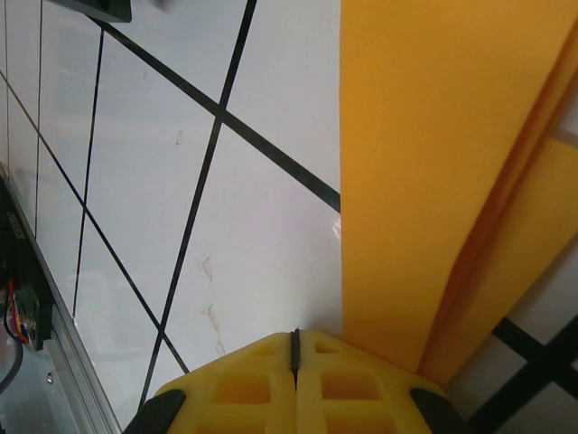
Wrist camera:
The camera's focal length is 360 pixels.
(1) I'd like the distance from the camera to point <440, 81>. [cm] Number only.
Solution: 6.2
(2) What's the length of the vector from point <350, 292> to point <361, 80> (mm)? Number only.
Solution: 46
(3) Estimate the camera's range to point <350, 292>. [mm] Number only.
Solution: 81
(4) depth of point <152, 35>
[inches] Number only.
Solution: 5.3
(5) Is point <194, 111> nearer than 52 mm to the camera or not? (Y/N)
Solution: N
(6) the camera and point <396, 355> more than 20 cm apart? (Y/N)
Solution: N
